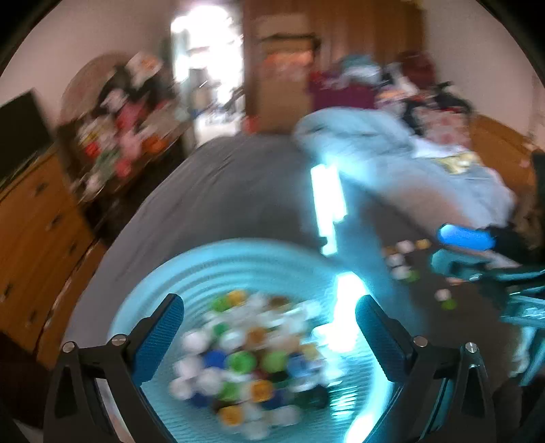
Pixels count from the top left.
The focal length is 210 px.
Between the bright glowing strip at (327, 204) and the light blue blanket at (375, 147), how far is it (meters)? 0.564 meters
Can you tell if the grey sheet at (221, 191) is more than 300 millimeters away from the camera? yes
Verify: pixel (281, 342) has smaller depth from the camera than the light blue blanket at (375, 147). yes
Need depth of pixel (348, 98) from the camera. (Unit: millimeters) 1291 millimeters
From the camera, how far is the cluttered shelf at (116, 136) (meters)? 1.046 meters
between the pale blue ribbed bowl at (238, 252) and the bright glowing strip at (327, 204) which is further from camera the bright glowing strip
